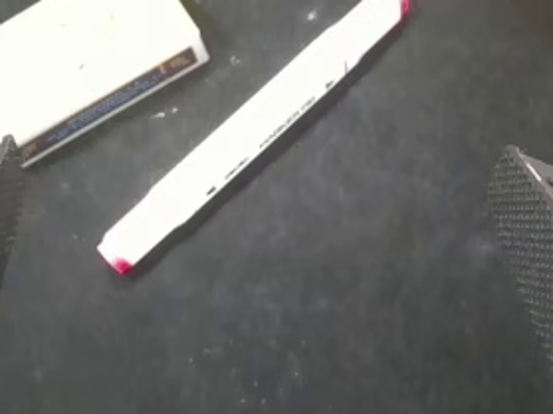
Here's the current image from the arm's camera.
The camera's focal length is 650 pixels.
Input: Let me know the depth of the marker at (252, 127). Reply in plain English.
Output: That's 9.3 inches.
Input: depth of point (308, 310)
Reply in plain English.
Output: Close to 8.7 inches.
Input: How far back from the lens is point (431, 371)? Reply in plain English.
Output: About 8.2 inches.
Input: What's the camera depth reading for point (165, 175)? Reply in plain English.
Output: That's 9.8 inches.
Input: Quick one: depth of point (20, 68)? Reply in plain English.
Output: Its depth is about 10.2 inches.
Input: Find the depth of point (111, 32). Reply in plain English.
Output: Roughly 10.2 inches from the viewpoint.
